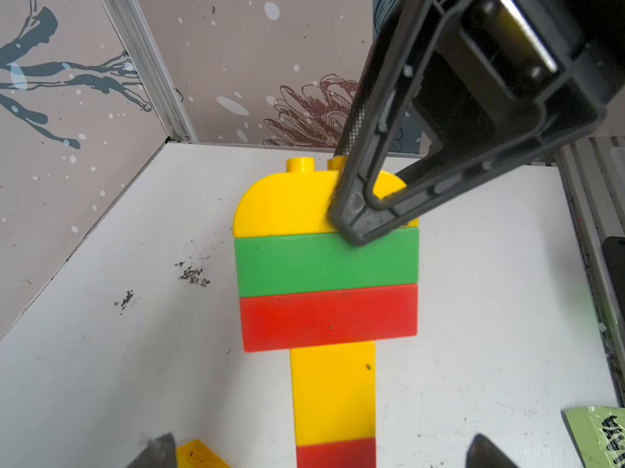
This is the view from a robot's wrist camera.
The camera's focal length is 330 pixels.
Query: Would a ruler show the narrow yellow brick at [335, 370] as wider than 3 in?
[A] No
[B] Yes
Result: A
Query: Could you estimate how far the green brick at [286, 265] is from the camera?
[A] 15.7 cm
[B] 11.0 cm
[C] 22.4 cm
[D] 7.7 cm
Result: B
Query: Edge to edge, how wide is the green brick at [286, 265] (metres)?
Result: 0.018 m
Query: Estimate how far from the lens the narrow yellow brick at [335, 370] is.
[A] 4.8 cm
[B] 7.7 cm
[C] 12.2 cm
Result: C
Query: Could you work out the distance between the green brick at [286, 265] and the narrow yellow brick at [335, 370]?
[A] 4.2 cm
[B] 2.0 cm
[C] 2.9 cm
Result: A
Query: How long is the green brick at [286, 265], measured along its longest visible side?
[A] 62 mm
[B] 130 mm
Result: A
